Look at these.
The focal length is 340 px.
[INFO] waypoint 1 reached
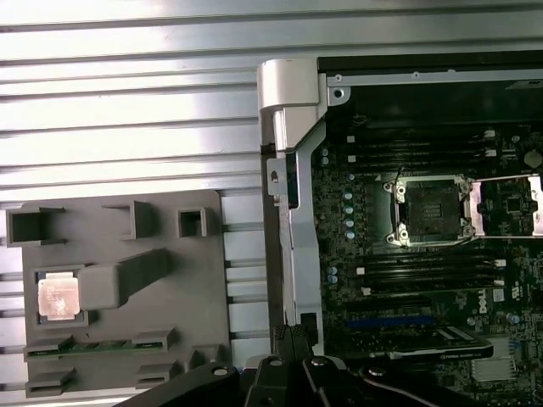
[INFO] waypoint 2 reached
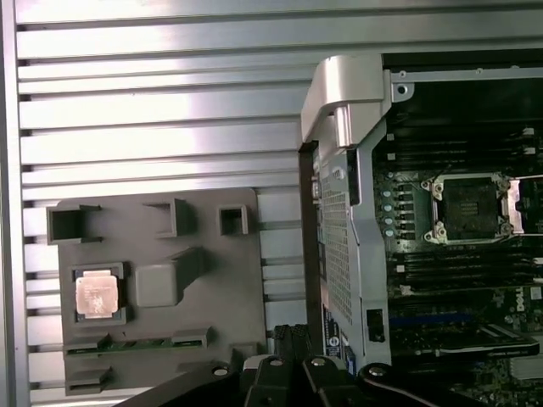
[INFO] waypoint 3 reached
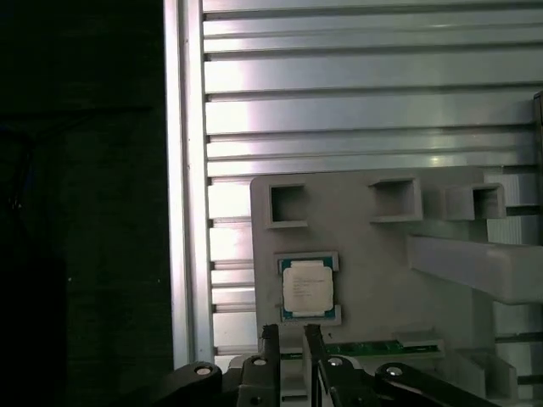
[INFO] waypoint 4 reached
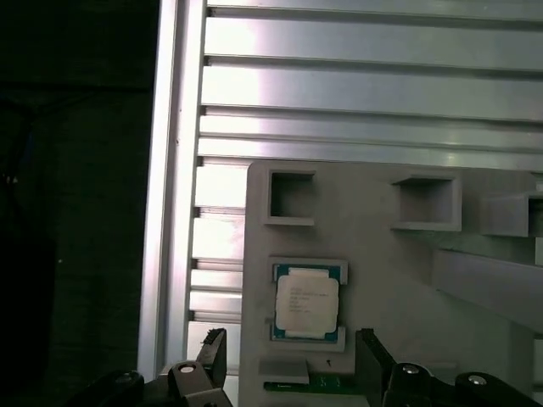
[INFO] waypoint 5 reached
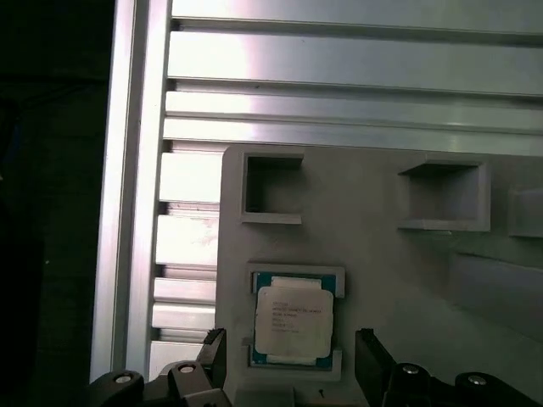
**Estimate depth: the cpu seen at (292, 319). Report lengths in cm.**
18.8cm

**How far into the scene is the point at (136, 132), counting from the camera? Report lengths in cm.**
21.8cm

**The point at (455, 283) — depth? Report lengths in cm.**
19.8cm

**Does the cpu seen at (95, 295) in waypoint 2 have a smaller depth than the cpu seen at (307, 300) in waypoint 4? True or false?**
false

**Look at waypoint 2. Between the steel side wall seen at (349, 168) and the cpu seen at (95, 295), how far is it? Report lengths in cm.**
28.8cm

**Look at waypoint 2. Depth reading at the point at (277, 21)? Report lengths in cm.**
37.8cm

